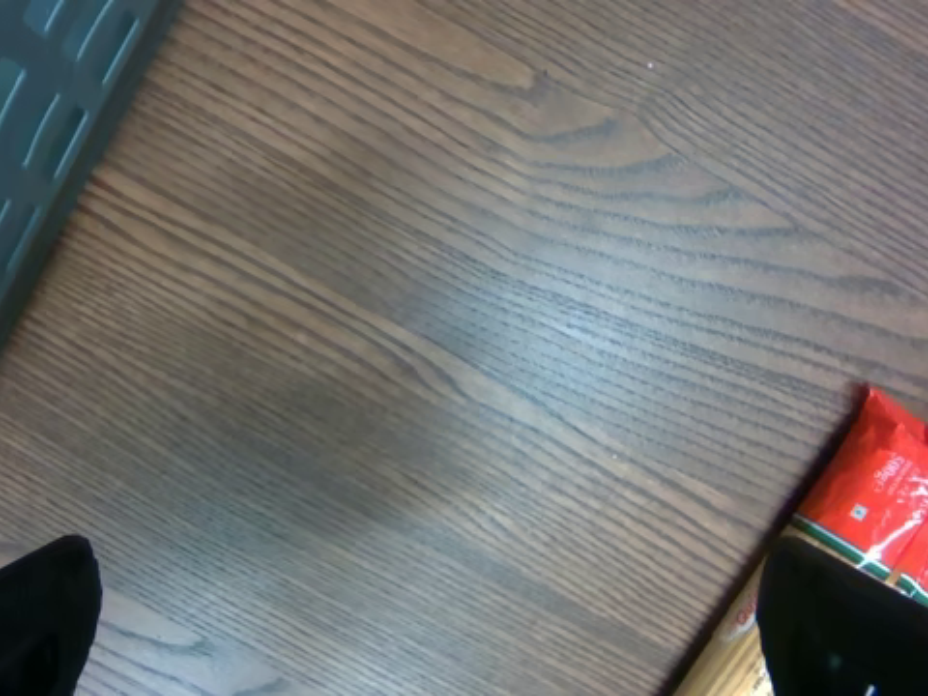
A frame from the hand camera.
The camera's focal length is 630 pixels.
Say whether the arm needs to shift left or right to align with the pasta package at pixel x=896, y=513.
Right
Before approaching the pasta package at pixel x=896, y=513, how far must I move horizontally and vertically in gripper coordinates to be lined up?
Right: 192 millimetres / down: 97 millimetres
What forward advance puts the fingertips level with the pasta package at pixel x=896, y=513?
~125 millimetres
